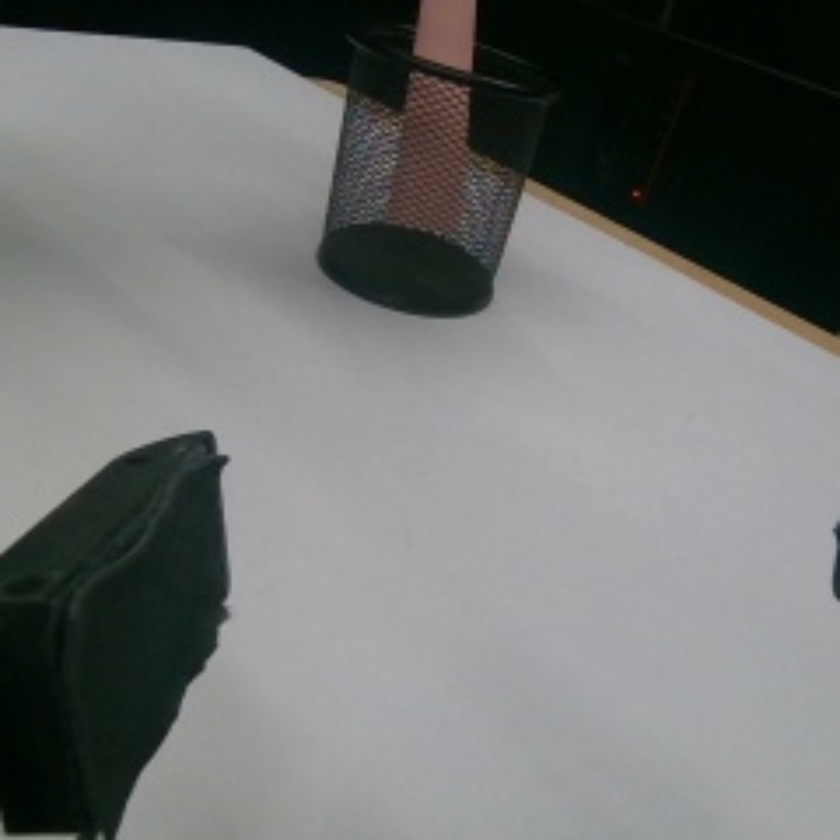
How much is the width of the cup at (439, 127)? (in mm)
76mm
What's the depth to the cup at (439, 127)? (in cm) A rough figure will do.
29cm
